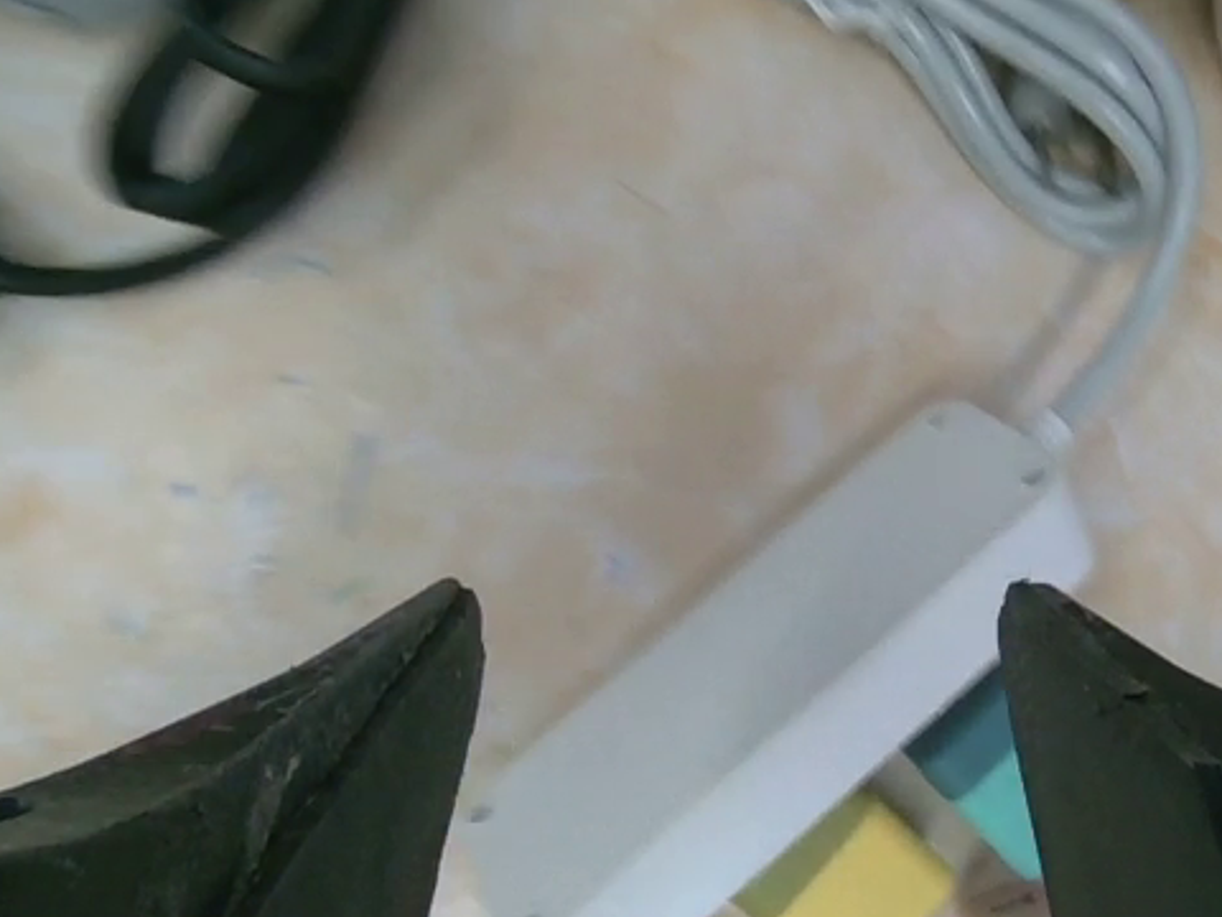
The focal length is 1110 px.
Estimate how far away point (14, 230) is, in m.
0.25
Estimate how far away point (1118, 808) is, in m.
0.10
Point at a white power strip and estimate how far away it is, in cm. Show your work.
Position in the image: (691, 770)
Endpoints: (695, 607), (854, 786)
Span in pixels = √((854 - 695)² + (786 - 607)²) = 239 px
True span ≈ 5.6 cm
Distance from the camera = focal length × true span / span in pixels = 1110 × 5.6 / 239 = 26.0 cm
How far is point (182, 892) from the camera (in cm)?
7.1
